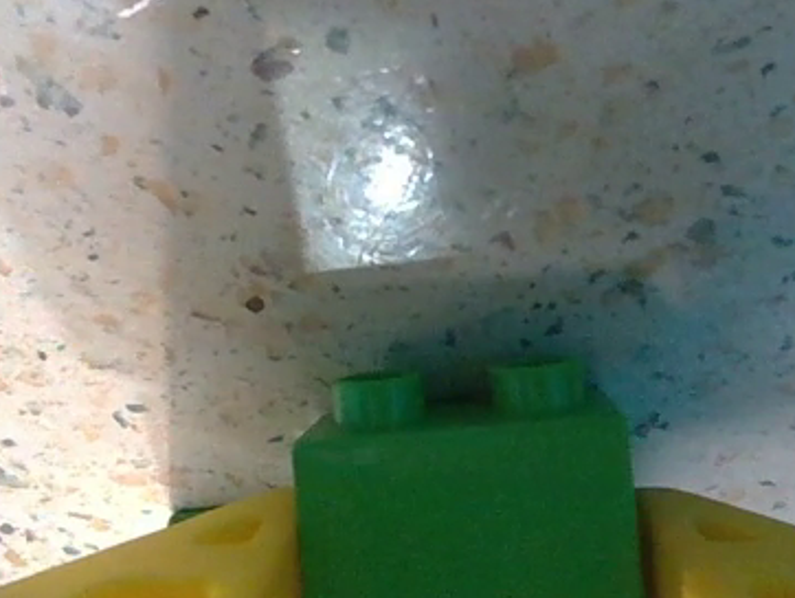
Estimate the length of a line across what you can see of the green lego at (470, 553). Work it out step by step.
True size ≈ 3.1 cm
Opposite edges: (301, 566), (638, 541)
Size in pixels = √((638 - 301)² + (566 - 541)²) = 338 px
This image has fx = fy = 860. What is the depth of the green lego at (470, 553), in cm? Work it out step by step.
Depth = focal length × true size / size in pixels = 860 × 3.1 / 338 = 7.9 cm
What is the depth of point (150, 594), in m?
0.071
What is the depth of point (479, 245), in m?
0.083
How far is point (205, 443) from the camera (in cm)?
10.0
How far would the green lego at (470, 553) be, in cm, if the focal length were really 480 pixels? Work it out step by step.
Depth = focal length × true size / size in pixels = 480 × 3.1 / 338 = 4.4 cm
